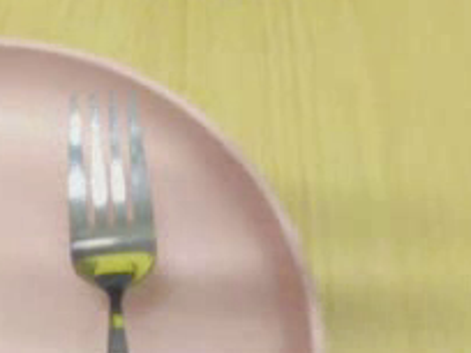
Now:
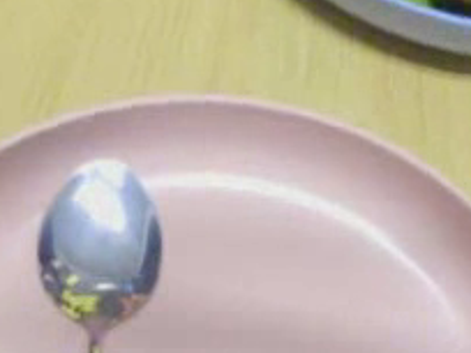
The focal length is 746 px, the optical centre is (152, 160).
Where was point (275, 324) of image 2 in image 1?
[19, 250]
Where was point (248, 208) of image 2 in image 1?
out of view
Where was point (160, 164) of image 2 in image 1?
out of view
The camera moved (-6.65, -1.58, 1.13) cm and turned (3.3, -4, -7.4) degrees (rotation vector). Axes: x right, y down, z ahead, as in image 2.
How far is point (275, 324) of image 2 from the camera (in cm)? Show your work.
Same point in image 1: (19, 250)
Lens distortion: too large to triangulate
Depth by eye ~ 21.5 cm
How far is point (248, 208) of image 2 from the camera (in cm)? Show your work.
Same point in image 1: out of view, so can't triangulate
Depth by eye ~ 23.8 cm
